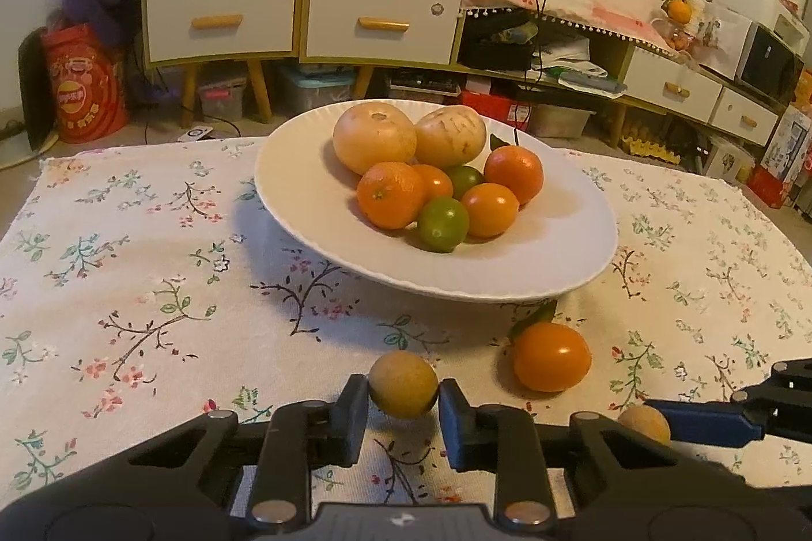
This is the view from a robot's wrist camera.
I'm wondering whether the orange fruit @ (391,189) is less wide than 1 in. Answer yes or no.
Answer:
No.
